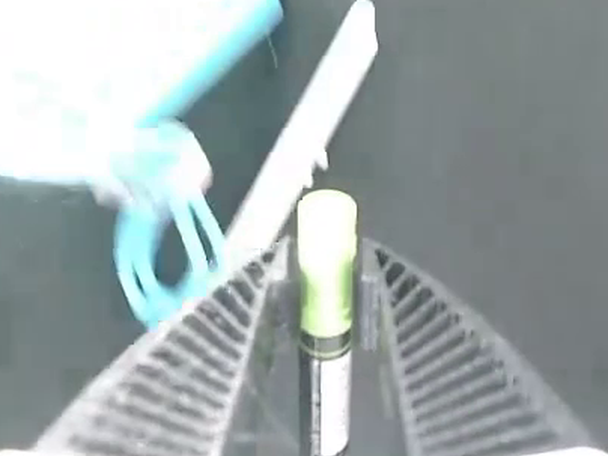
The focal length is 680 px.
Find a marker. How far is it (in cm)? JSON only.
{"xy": [327, 252], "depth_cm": 12.7}
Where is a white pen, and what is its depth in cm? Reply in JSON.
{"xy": [307, 124], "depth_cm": 32.8}
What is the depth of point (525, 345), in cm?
32.0
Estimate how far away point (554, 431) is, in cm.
8.9
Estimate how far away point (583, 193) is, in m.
0.344
